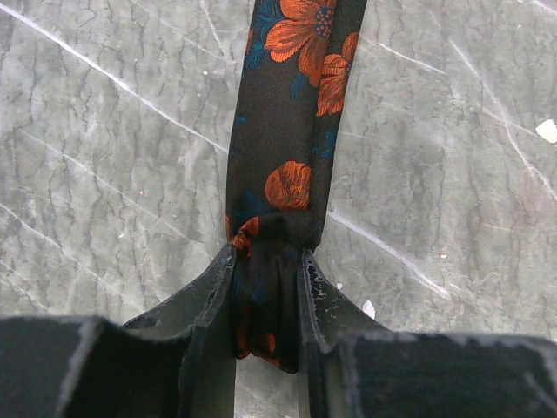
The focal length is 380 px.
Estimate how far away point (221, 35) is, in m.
0.168
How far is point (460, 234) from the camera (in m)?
0.154
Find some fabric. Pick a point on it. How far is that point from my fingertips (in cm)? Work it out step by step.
Where the fingertips would meet: at (272, 255), depth ≈ 14.9 cm
Fabric: at (303, 35), depth ≈ 15.5 cm
Ahead = object depth - fingertip depth = 15.5 - 14.9 = 0.6 cm
Right of the fingertips ≈ 1.2 cm
Down from the fingertips ≈ -9.0 cm
Total distance = √(ahead² + right² + down²) = √(0.6² + 1.2² + (-9.0)²) = 9.1 cm
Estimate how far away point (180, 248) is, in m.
0.159
